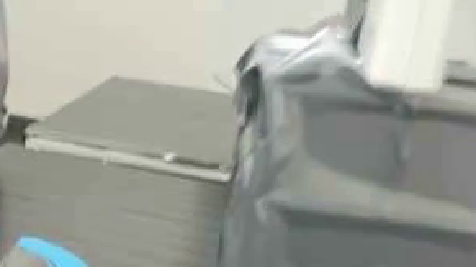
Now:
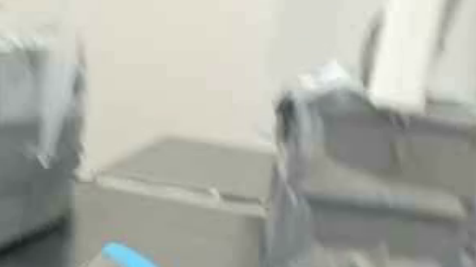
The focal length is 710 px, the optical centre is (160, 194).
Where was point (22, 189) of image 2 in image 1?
out of view
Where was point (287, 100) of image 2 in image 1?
[253, 75]
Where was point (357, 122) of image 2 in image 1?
[348, 108]
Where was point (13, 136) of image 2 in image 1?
out of view
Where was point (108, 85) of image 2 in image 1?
[55, 15]
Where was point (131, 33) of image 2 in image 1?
out of view
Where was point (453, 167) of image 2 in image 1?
out of view
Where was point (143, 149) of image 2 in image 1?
[88, 97]
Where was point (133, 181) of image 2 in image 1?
[72, 140]
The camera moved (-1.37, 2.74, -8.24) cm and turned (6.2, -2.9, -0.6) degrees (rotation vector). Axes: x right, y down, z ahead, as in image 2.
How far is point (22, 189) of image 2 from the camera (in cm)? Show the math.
In image 1: out of view, so can't triangulate
Estimated depth ≈ 39.8 cm
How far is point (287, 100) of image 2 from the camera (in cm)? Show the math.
In image 1: (253, 75)
Lens distortion: small
Without the rotation = (253, 75) rotated by (-6.2, 2.9, 0.6) degrees = (289, 153)
Parallax in y = 153 - 100 = 53 px
Pixels from centre = 153 - 194 = -41 px
Depth = (focal length · move down - pixels from centre · move ahead) / parallax = (710 · 2.74 - (-41) · (-8.24)) / 53 = (1945.4 - 337.84) / 53 = 1607.56 / 53 = 30.3 cm
